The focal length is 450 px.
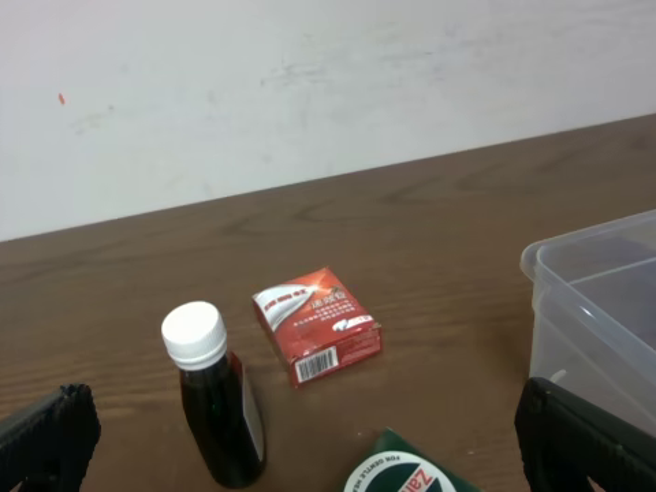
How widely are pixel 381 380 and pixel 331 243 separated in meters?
0.189

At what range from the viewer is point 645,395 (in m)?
0.196

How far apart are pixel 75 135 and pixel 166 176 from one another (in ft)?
0.390

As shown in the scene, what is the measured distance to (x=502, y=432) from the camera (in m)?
0.271

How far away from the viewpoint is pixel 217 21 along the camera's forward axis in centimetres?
50.0

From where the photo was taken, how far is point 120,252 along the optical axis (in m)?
0.512

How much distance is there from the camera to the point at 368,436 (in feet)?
0.908

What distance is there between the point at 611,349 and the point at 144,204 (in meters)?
0.552

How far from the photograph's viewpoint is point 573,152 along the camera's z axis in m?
0.600

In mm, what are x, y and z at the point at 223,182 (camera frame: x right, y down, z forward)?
(-144, -87, 598)

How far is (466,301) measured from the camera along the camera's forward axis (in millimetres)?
375

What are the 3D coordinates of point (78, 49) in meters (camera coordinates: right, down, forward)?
(-0.287, -0.225, 0.486)

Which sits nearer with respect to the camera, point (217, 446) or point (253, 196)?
point (217, 446)

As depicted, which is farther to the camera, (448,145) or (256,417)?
(448,145)

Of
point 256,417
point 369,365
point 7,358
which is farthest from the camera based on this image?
point 7,358

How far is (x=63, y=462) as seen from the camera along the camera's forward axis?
80mm

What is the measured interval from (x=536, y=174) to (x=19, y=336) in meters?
0.594

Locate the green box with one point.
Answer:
(409, 473)

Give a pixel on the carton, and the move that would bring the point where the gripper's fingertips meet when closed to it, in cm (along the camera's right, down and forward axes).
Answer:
(319, 325), offset (0.1, 2.3, 22.4)

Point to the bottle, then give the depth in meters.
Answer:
(213, 402), 0.225 meters
